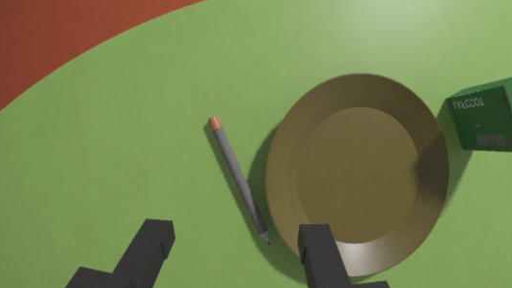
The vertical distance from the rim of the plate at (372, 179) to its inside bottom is 1.8 cm.
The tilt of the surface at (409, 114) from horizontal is 31 deg.
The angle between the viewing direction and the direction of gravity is 1 deg.
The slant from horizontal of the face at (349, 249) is 31 deg.
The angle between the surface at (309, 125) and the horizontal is 31 deg.
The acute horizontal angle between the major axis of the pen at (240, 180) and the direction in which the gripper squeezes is 65 deg.
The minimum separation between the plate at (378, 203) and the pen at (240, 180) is 1.8 cm.
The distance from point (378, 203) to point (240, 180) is 14.2 cm.
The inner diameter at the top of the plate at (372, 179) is 19.6 cm.
